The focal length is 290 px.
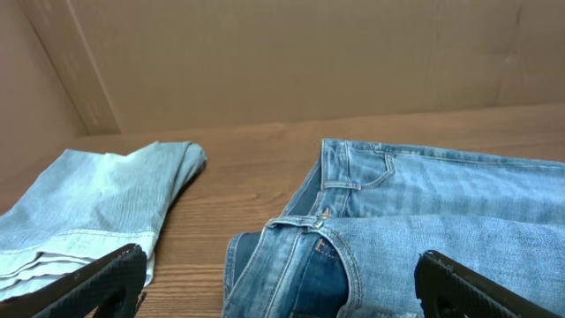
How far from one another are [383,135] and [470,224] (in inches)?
11.25

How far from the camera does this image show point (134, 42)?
1.811 ft

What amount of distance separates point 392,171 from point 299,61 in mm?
285

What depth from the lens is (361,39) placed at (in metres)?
0.53

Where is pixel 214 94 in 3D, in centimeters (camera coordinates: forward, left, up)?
(59.9, 14.4, 13.5)

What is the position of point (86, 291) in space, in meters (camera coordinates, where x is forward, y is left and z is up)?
(0.068, 0.047, -0.032)

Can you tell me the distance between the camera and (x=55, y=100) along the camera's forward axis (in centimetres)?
60.2

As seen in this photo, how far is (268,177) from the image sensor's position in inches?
17.15

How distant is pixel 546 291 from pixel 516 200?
0.16 metres

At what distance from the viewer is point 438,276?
8.3cm

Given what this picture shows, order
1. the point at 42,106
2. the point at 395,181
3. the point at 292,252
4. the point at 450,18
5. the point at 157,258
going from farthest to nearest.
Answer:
the point at 42,106, the point at 450,18, the point at 395,181, the point at 157,258, the point at 292,252

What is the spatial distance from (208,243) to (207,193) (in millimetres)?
102

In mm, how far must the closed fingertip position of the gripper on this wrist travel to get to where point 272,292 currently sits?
142

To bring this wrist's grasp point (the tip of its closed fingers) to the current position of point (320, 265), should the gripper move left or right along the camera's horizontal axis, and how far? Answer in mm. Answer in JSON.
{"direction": "right", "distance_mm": 29}

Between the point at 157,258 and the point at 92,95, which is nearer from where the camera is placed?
the point at 157,258

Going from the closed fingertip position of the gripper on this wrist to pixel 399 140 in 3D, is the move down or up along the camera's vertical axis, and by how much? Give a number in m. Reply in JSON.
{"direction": "up", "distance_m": 0.066}

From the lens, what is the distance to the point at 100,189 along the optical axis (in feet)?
1.33

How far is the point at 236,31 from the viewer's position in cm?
53.5

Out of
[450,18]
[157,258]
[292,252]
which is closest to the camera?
[292,252]

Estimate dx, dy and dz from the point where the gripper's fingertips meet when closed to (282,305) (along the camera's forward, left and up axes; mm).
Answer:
(119, 0, -75)

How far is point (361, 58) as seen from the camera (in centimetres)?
55.0

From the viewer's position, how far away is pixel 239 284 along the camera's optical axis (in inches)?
8.99

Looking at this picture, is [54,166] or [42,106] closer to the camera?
[54,166]

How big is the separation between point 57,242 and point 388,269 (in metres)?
0.31

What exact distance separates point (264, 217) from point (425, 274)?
0.28 m

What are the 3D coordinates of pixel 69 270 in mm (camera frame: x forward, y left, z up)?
(259, 197, -102)

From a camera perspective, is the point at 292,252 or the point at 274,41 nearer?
the point at 292,252
